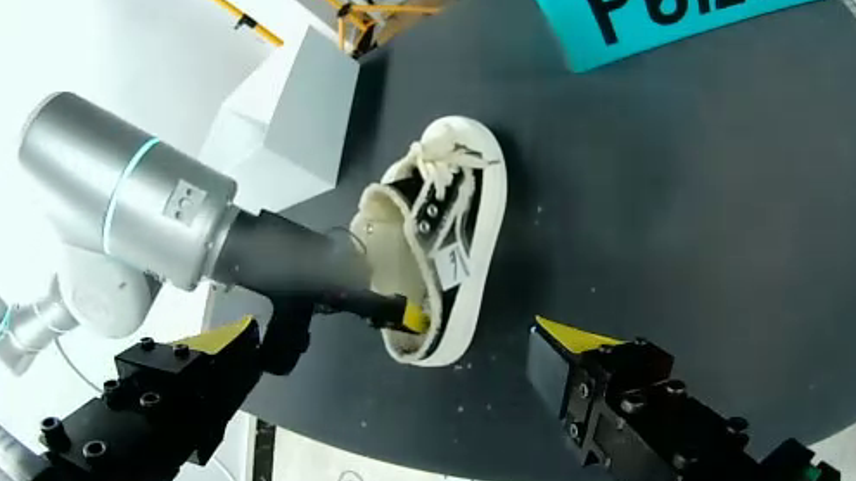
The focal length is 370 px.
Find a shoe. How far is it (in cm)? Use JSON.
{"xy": [426, 224], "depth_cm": 31.5}
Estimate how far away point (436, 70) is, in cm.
53.3
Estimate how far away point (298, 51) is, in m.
0.577
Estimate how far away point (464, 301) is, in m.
0.296
